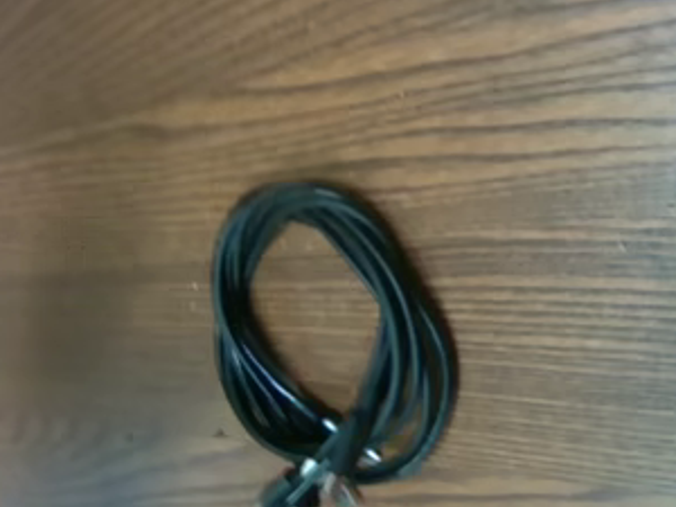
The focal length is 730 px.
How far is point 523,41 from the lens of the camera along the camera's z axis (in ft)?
0.750

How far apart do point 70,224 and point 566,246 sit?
28.0 centimetres

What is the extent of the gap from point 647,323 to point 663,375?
0.69 inches

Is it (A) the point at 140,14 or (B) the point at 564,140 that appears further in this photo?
(A) the point at 140,14

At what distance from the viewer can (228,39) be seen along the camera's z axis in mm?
308

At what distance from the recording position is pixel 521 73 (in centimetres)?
23.1

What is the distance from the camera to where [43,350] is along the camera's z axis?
46.3 cm

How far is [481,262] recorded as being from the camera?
255 mm

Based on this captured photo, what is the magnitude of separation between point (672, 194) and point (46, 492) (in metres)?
0.458

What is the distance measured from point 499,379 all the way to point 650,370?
0.183ft

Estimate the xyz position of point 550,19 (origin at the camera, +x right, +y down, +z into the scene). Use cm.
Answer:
(6.5, -7.1, 22.1)

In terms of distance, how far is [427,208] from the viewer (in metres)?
0.265

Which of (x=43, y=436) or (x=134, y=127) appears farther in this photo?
(x=43, y=436)

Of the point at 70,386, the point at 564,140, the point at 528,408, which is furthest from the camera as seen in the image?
the point at 70,386

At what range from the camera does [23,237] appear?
44.6 cm

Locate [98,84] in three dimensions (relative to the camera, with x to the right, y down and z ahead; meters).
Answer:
(-0.113, -0.080, 0.368)

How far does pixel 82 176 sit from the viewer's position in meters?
0.394

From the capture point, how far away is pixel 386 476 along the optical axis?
0.952 feet

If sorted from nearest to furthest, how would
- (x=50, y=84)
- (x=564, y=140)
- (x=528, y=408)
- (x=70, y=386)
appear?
(x=564, y=140) < (x=528, y=408) < (x=50, y=84) < (x=70, y=386)

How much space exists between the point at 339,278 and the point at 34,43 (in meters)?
0.214

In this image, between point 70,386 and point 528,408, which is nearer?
point 528,408

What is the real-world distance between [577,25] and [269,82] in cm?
12.8

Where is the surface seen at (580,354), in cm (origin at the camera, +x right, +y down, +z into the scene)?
(8.2, 3.4, 23.8)
